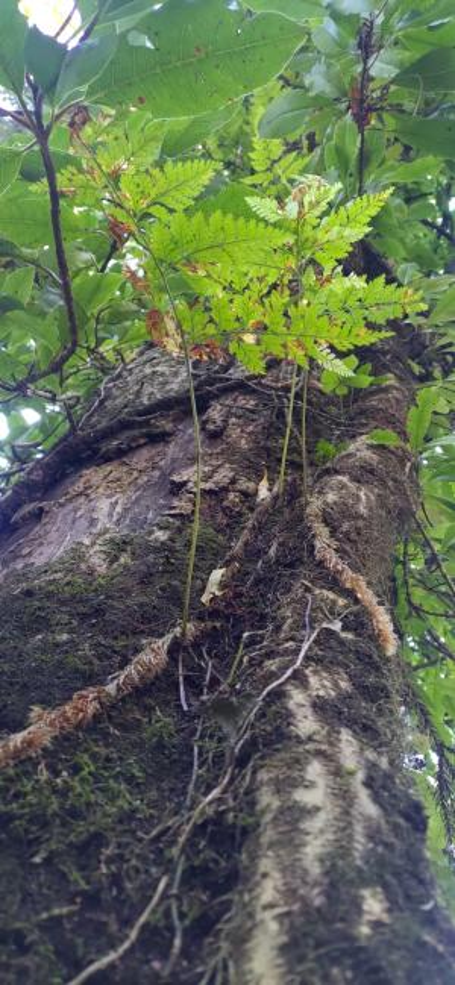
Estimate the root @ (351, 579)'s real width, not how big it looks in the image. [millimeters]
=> approx. 12 millimeters
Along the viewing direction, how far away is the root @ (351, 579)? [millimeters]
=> approx. 660 millimeters
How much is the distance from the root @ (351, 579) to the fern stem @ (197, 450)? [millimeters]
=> approx. 112 millimeters
